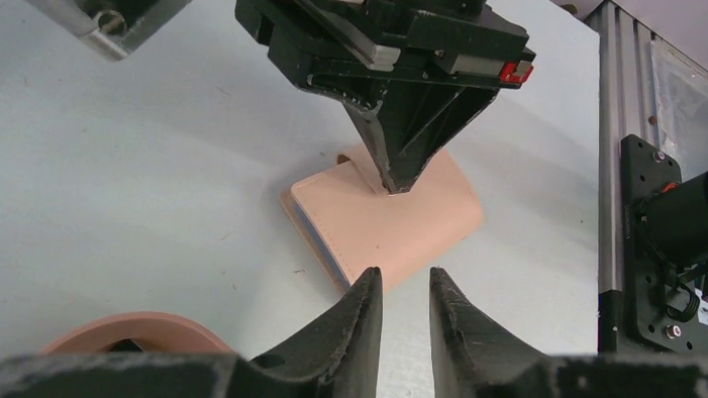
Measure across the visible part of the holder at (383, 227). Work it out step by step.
Physical size: about 7.9 cm
Edges: (346, 151), (424, 265)
Size in pixels = sqrt((424 - 346)^2 + (265 - 151)^2) = 138 px
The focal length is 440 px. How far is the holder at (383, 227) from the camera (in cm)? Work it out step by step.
Depth = focal length * physical size / size in pixels = 440 * 7.9 / 138 = 25.2 cm
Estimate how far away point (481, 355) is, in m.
0.075
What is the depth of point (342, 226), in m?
0.224
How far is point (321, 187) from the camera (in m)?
0.225
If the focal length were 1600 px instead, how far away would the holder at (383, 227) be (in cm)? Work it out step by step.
Depth = focal length * physical size / size in pixels = 1600 * 7.9 / 138 = 91.6 cm
